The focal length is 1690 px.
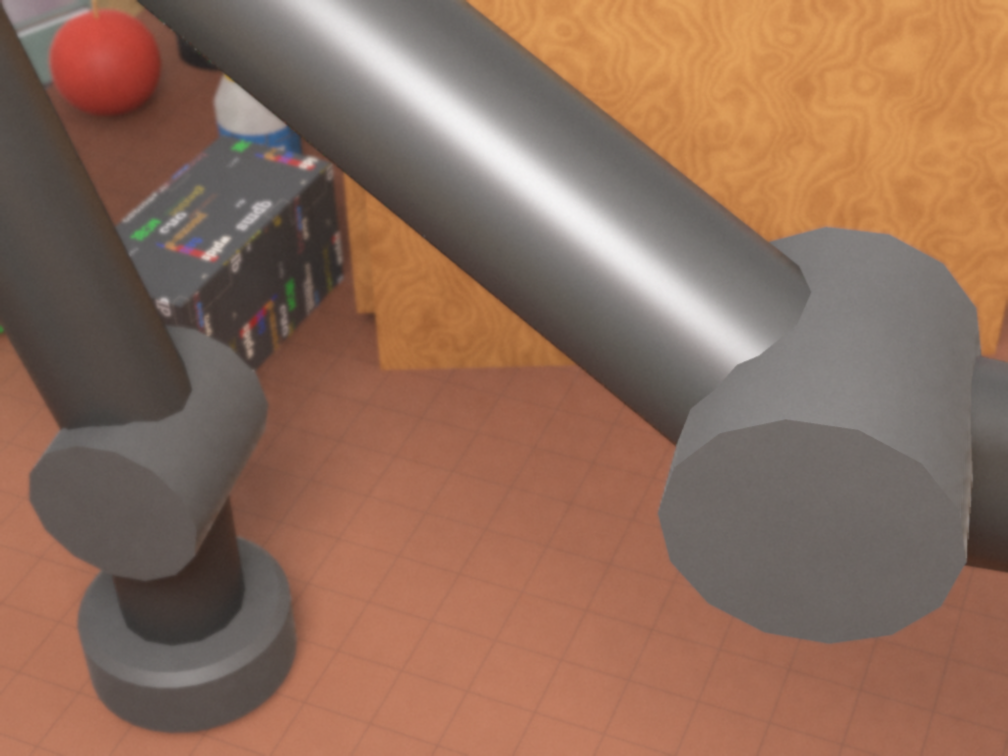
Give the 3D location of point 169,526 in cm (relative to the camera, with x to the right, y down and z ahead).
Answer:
(-11.6, 5.2, 58.8)

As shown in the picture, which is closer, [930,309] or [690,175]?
[930,309]

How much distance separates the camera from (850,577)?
1.172 feet

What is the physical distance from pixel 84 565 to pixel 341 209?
28.7cm

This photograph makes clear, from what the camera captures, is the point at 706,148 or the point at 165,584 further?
the point at 706,148

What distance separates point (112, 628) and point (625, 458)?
24.8 cm

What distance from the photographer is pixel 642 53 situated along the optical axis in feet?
2.37

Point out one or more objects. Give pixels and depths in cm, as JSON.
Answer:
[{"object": "box", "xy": [239, 244], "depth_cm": 78.9}]

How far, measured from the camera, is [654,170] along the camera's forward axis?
372 millimetres

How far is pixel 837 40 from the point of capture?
0.72 m

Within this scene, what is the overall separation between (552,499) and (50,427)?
0.798ft

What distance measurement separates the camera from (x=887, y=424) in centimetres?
33.7

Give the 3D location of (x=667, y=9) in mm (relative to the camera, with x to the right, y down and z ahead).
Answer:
(69, -155, 709)

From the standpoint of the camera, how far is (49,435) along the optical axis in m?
0.80

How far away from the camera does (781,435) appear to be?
33.8 centimetres

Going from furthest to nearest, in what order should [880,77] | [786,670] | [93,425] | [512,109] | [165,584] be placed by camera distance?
[880,77]
[786,670]
[165,584]
[93,425]
[512,109]

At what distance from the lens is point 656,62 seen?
725 millimetres

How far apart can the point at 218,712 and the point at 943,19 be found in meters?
0.41
